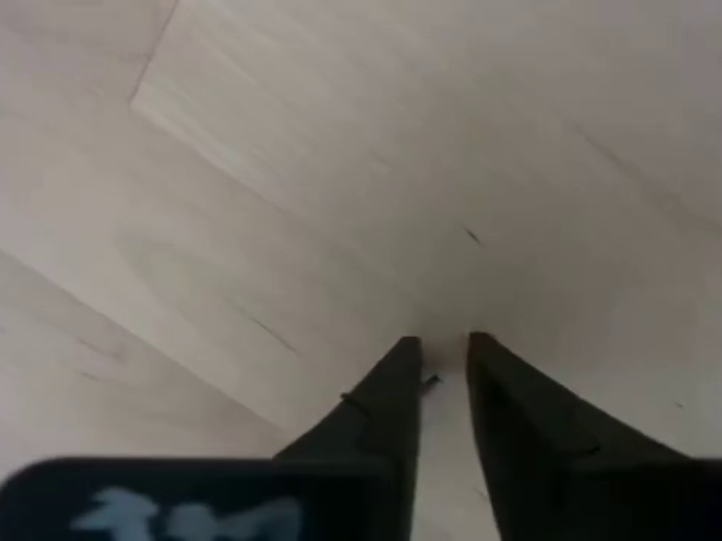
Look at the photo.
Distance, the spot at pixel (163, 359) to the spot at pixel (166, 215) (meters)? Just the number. 0.036
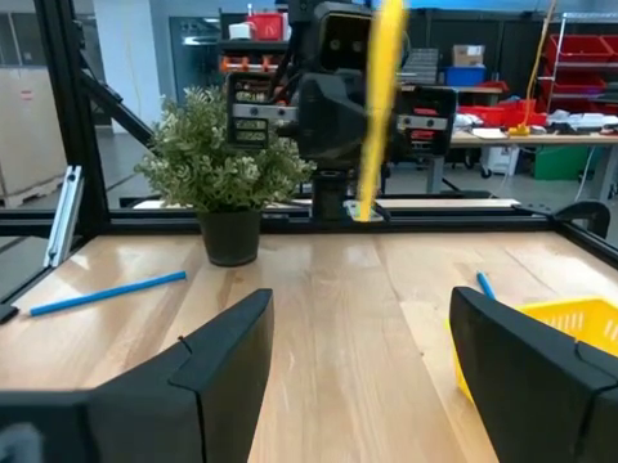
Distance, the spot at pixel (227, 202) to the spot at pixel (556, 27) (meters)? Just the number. 4.655
